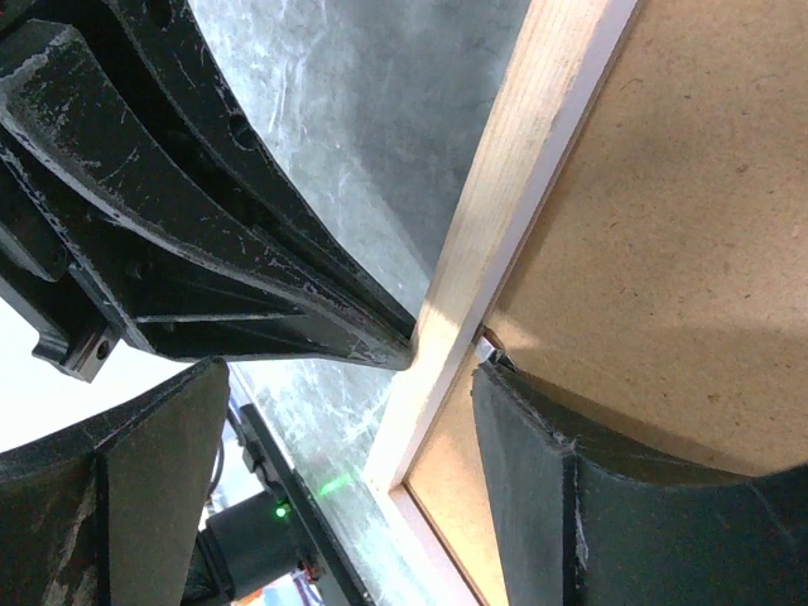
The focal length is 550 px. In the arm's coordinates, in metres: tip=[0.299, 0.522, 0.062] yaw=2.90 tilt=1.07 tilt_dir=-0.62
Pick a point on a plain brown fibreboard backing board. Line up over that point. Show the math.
Plain brown fibreboard backing board: at (698, 299)
Spot straight below the gripper: (397, 352)
Gap right in the image: about 0.063 m
Gap up in the image: about 0.043 m
Image right, in the arm's axes = (cos(yaw), sin(yaw)) = (cos(2.90), sin(2.90)) = (-0.971, 0.239)
Image up, in the arm's axes = (-sin(yaw), cos(yaw)) = (-0.239, -0.971)
Move = gap right * image right + gap up * image up = 0.063 * (-0.971, 0.239) + 0.043 * (-0.239, -0.971) = (-0.071, -0.027) m
Target = tip + move = (0.299, 0.522) + (-0.071, -0.027) = (0.228, 0.495) m
Distance to move = sqrt((-0.071)^2 + (-0.027)^2) = 0.076 m
Lined up already (within 0.02 m)? 0.076 >= 0.02, so no
